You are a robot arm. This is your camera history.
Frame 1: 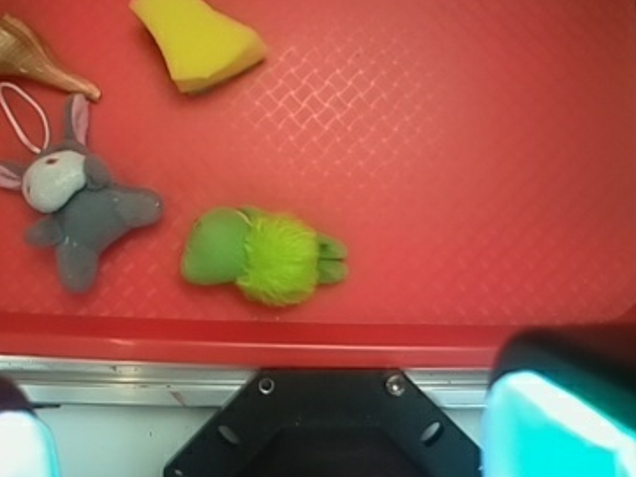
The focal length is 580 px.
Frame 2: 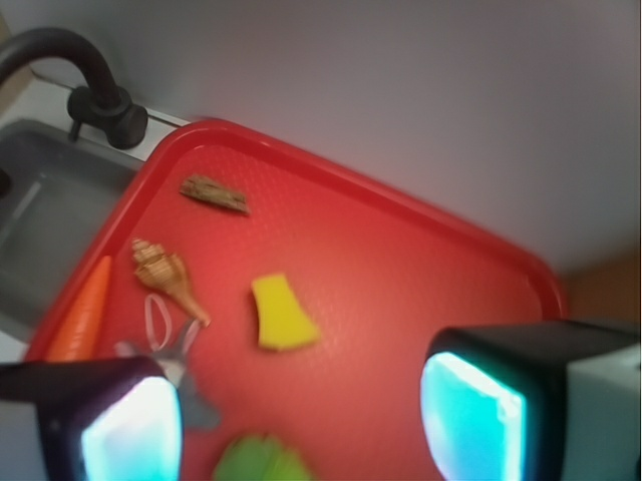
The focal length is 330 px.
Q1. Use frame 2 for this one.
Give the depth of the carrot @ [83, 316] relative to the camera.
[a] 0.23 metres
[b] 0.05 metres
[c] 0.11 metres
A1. a

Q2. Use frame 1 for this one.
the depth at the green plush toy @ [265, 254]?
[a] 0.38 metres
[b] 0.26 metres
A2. b

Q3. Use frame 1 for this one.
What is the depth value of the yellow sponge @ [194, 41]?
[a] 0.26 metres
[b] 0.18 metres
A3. a

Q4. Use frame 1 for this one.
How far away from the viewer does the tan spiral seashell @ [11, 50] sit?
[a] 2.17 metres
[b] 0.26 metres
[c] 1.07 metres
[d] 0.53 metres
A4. b

